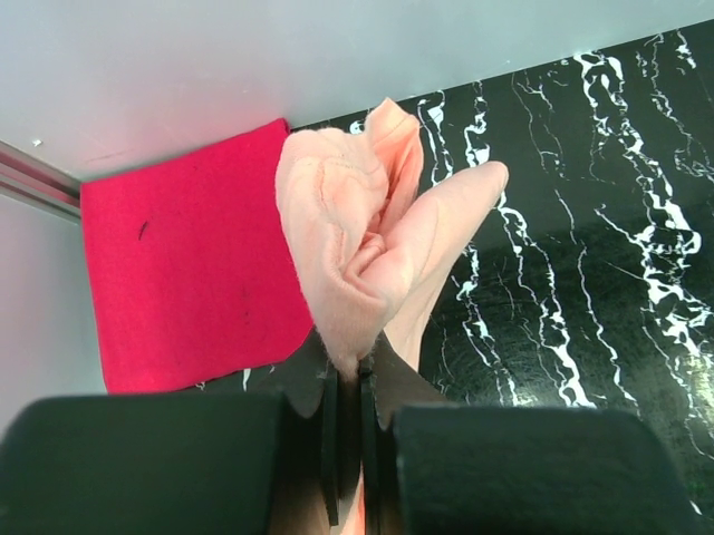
Q1. what's the real distance the spot at x=513, y=519 to the spot at x=638, y=387
a) 40.9 centimeters b) 20.0 centimeters
A1. a

Q2. Kindly provide the distance between the spot at x=691, y=36 and the spot at x=267, y=134.
a) 22.5 centimeters b) 41.9 centimeters c) 78.1 centimeters d) 145.3 centimeters
A2. b

Q3. Is it the spot at x=638, y=387 or the spot at x=316, y=375 that's farther from the camera?
a) the spot at x=316, y=375 b) the spot at x=638, y=387
A3. b

Q4. Between the spot at x=431, y=181 and the spot at x=316, y=375, how far is it?
a) 35.2 centimeters b) 16.3 centimeters c) 3.5 centimeters d) 7.5 centimeters
A4. a

Q5. Along the viewing direction, how far away is the spot at x=97, y=136?
a) 38.7 centimeters b) 22.5 centimeters
A5. a

Q6. Give me the range from the camera to the spot at x=691, y=36.
a) 29.0 centimeters b) 41.5 centimeters
A6. b

Q7. Which has the larger depth value, the spot at x=513, y=519 or the spot at x=431, y=181?
a) the spot at x=513, y=519 b) the spot at x=431, y=181
A7. b

Q8. Say whether the spot at x=267, y=134 is located less than 20 centimeters from the camera that shot this.
a) Yes b) No
A8. b

